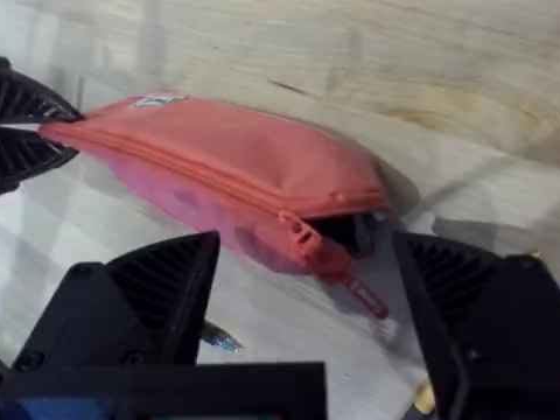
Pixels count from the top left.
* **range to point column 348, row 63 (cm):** 26.8
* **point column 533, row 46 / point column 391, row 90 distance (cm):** 7.7
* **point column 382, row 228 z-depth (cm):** 26.3
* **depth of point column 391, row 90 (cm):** 25.5
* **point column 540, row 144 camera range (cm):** 21.7
